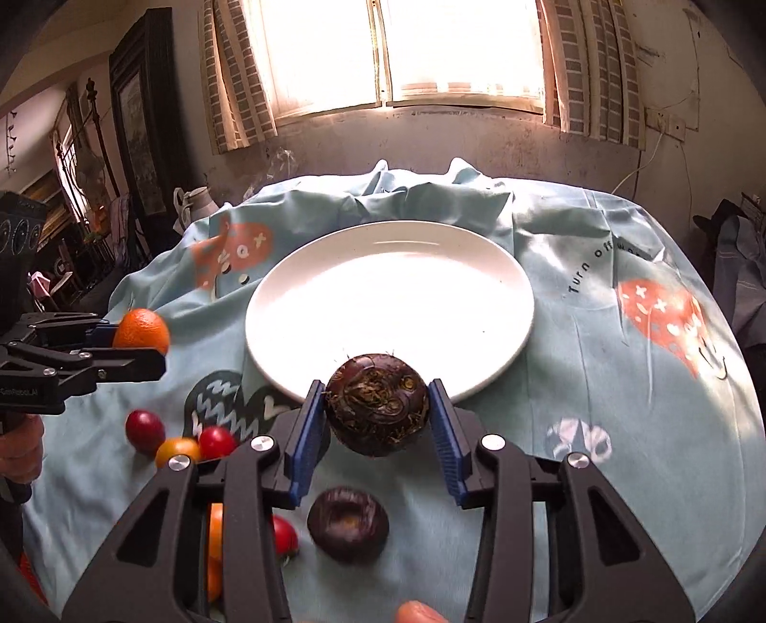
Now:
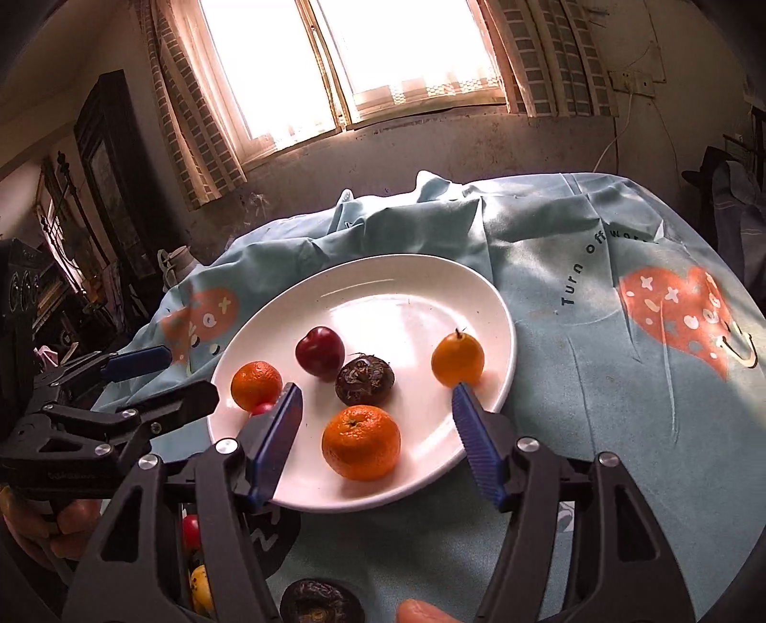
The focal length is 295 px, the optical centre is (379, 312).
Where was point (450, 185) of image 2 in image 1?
[480, 176]
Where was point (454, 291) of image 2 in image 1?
[484, 262]
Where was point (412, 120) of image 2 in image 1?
[450, 109]
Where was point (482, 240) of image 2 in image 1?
[509, 226]
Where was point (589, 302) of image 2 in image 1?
[590, 294]
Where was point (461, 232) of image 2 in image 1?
[492, 216]
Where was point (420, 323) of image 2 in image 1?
[450, 282]
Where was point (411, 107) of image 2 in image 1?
[452, 97]
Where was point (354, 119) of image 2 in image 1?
[396, 97]
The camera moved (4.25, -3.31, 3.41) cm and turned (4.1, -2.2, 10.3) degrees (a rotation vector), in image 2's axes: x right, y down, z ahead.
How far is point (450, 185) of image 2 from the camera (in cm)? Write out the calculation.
Match in image 1: (480, 176)
Lens distortion: too large to triangulate
Depth by eye ≈ 49.1 cm
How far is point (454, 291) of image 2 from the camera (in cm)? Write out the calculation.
Match in image 1: (484, 262)
Lens distortion: small
With the camera's turn undone = (484, 262) rotated by (-4.1, 2.2, -10.3) degrees = (487, 264)
Disparity in x = 487 - 454 = 33 px
Pixels from centre = 487 - 379 = 108 px
Depth = (focal length · move right - pixels from centre · move ahead) / disparity = (295 · 4.25 - 108 · 3.41) / 33 = (1253.75 - 368.28) / 33 = 885.47 / 33 = 26.8 cm
